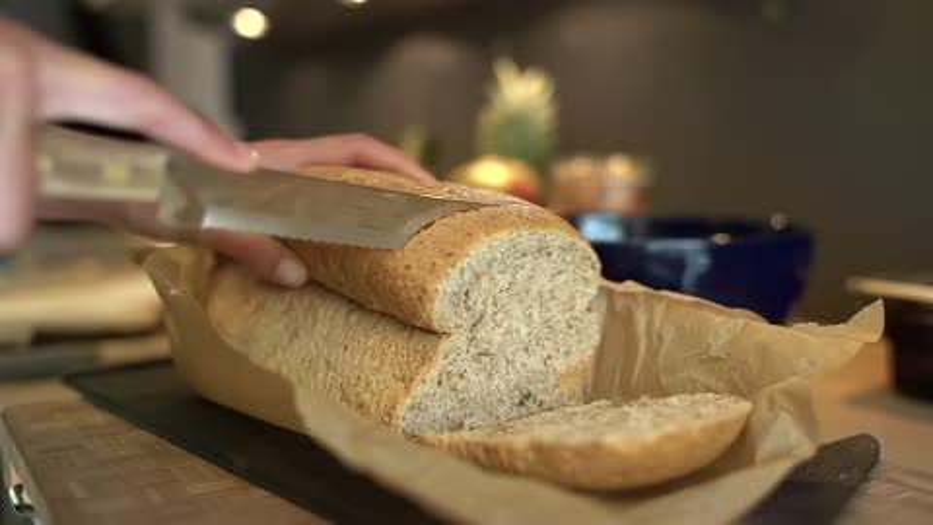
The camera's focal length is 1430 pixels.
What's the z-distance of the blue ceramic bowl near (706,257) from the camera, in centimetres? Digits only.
102.6
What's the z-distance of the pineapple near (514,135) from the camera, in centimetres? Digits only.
186.7
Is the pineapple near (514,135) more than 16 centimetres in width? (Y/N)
N
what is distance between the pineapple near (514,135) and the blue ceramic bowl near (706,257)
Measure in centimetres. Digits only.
86.4
